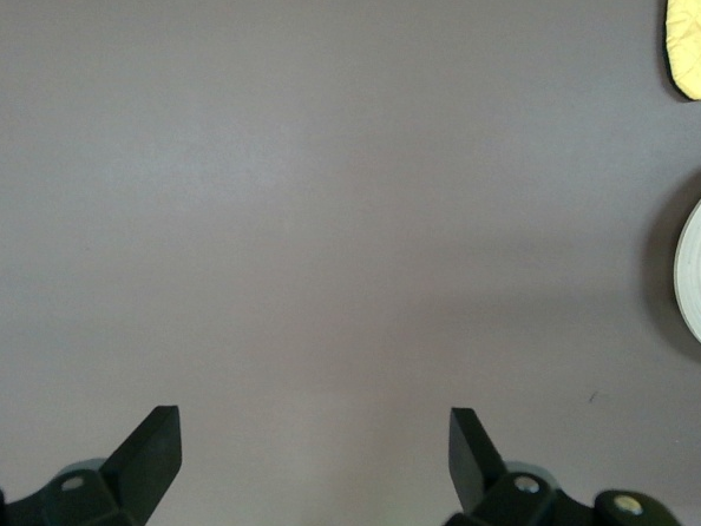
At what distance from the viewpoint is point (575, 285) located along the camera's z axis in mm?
632

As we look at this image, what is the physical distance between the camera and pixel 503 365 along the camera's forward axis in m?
0.651

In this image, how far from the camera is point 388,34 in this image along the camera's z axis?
590 millimetres

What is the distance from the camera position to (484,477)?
11.4 centimetres

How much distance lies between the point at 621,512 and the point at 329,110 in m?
0.576

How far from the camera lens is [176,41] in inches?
23.61

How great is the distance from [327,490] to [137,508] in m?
0.630

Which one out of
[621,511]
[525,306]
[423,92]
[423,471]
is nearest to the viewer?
[621,511]

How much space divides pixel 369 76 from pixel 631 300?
47.0 centimetres

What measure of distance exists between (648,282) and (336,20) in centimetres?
54.8

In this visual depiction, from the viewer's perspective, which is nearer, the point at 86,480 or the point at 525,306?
the point at 86,480

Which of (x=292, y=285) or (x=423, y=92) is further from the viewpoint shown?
(x=292, y=285)

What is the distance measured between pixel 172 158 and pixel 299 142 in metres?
0.176

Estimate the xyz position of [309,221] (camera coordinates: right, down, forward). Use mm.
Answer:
(-56, -57, 627)

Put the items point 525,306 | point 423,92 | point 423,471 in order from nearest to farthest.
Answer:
point 423,92, point 525,306, point 423,471

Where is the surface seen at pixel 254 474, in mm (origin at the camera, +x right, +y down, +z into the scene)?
(-146, 321, 688)

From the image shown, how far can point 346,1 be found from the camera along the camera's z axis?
586 millimetres

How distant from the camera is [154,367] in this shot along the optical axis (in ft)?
2.191

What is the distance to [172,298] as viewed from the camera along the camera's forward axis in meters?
0.651

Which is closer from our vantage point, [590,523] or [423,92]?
[590,523]

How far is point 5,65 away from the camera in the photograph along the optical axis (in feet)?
2.003

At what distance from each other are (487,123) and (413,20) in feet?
0.536

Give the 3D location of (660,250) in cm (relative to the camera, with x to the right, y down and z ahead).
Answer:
(42.1, -1.7, 62.2)
